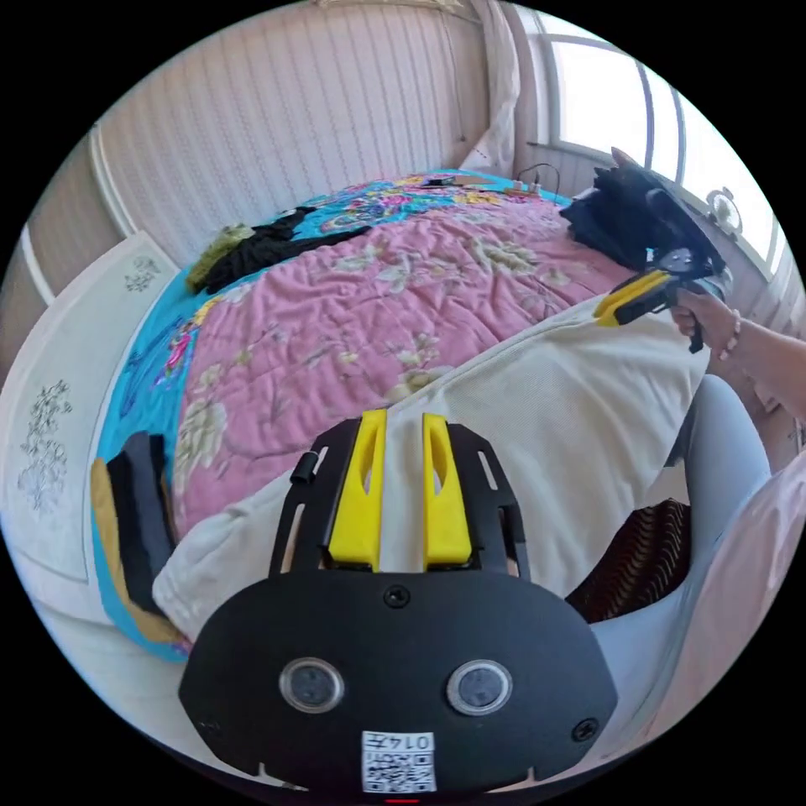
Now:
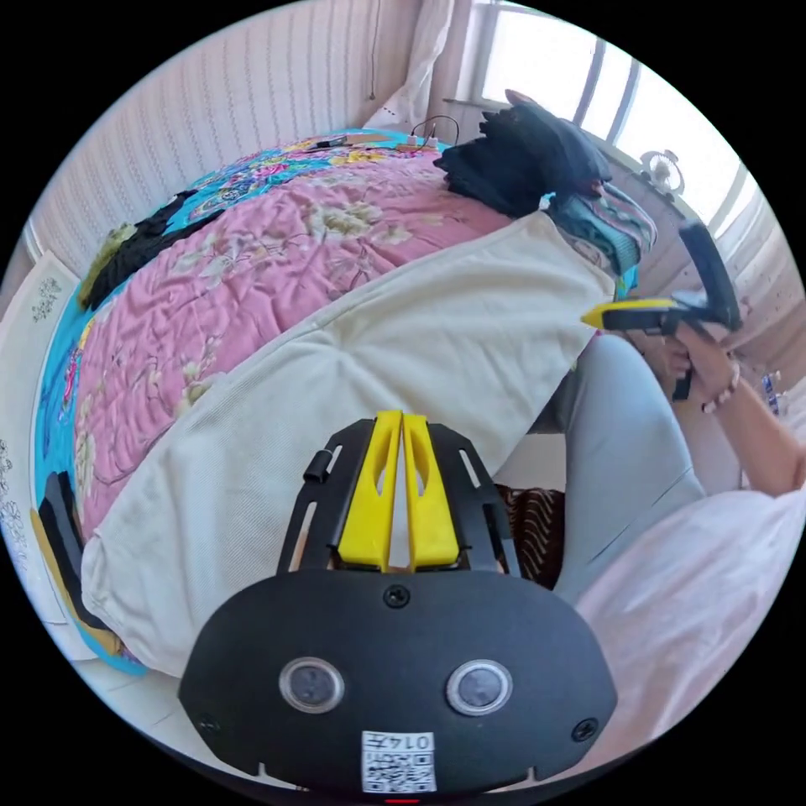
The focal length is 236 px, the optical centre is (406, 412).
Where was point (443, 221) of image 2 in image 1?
[588, 269]
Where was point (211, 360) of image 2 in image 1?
[433, 353]
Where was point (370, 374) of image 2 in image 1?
[592, 388]
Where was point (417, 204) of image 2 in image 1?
[559, 251]
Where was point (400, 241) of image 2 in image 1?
[564, 284]
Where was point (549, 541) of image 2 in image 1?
[680, 546]
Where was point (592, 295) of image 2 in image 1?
hidden
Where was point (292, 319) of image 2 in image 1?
[506, 333]
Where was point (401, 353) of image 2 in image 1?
[605, 375]
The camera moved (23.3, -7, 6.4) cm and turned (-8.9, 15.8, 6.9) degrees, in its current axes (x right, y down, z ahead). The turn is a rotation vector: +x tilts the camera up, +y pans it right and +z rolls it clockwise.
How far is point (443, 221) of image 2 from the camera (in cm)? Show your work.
Same point in image 1: (588, 269)
Lens distortion: too large to triangulate
Estimated depth ≈ 47.6 cm
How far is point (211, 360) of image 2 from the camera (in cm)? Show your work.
Same point in image 1: (433, 353)
Lens distortion: too large to triangulate
Estimated depth ≈ 29.4 cm
